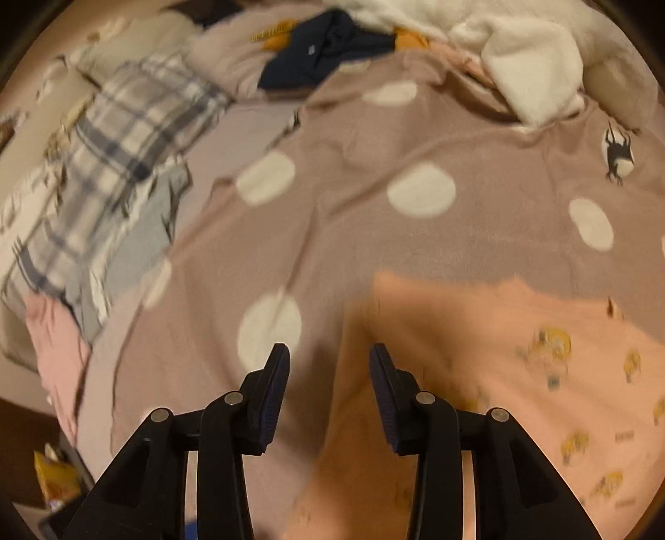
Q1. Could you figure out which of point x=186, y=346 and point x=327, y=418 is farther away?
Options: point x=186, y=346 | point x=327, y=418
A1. point x=186, y=346

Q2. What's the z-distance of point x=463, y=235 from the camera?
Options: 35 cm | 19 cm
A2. 19 cm

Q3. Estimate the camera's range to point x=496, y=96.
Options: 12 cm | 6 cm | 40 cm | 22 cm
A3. 22 cm

